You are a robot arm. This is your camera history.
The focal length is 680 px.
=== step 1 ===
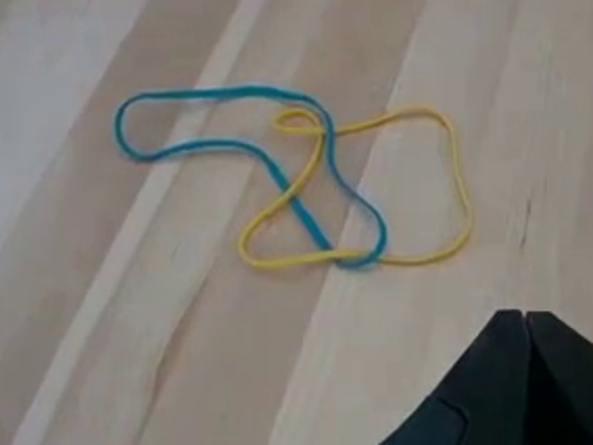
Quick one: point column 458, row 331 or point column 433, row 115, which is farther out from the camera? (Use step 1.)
point column 433, row 115
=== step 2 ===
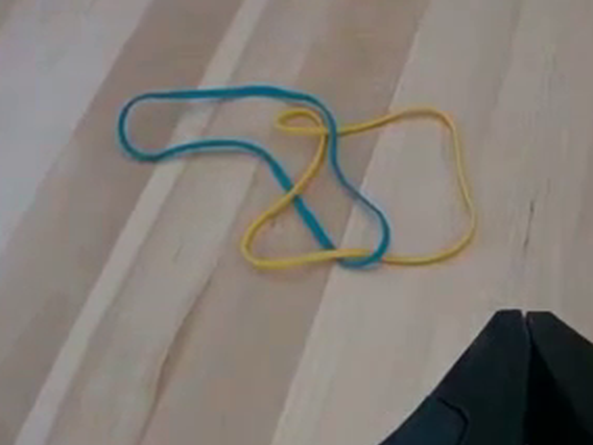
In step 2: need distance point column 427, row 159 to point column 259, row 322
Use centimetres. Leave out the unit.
9.9
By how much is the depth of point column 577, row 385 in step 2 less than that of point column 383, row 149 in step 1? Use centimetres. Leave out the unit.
22.8
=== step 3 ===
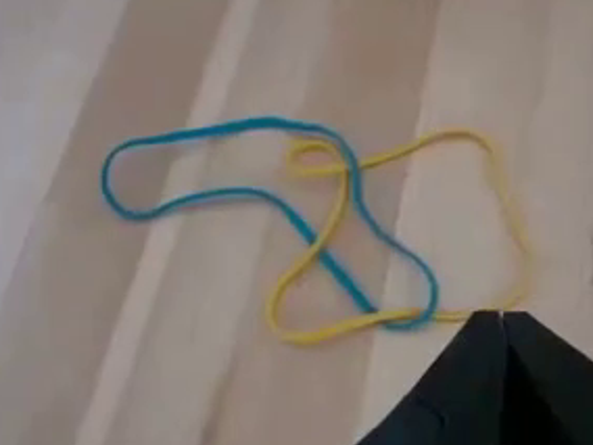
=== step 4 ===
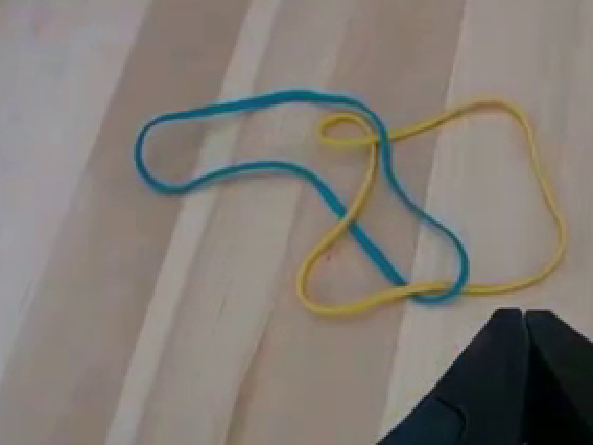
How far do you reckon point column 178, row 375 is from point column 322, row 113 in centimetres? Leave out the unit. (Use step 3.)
11.3
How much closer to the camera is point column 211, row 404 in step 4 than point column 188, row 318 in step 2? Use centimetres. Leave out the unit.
4.2
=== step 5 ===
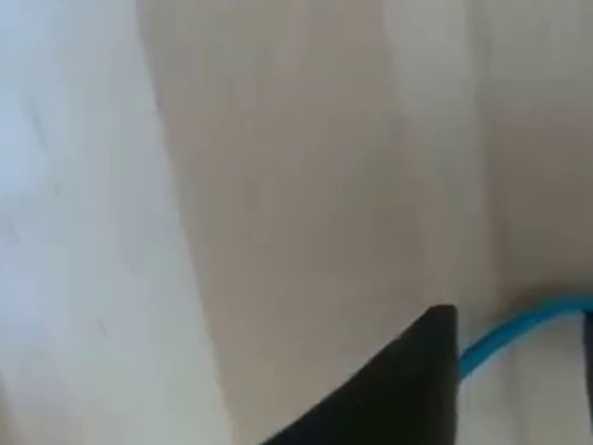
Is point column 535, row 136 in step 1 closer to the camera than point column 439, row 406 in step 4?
No
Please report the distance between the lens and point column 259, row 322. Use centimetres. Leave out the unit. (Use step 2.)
27.6
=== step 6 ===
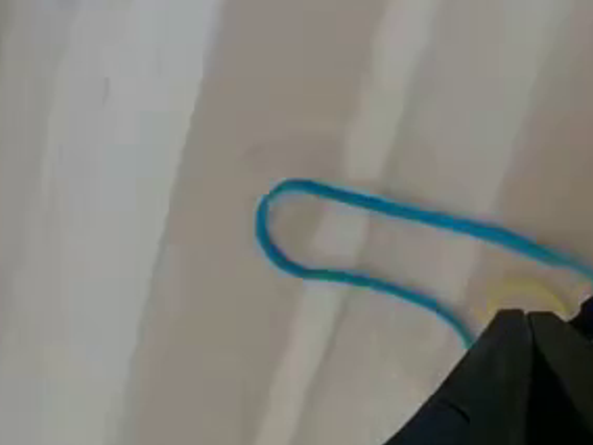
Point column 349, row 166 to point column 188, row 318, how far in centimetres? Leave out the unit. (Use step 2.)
9.3
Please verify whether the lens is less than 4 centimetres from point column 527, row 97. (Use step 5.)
No
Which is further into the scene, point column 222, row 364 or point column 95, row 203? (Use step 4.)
point column 95, row 203
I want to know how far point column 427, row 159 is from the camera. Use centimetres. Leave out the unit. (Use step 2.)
29.4
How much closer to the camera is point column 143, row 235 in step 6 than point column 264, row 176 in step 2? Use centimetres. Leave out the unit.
9.3
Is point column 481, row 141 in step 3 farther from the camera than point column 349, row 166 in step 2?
No
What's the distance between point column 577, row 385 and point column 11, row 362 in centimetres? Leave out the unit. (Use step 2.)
26.4
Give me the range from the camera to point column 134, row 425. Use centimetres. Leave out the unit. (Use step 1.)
26.8
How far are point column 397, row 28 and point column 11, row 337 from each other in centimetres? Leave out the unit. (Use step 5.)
10.1
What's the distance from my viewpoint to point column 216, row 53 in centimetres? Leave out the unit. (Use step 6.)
19.9
